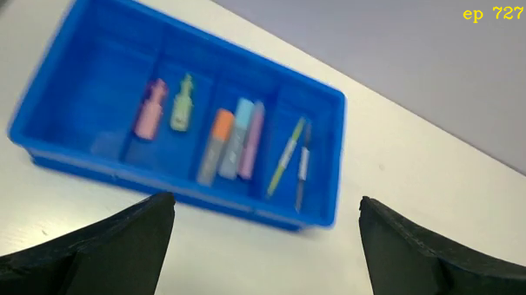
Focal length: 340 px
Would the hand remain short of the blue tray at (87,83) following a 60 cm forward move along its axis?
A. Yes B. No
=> B
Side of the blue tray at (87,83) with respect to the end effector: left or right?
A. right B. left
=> B
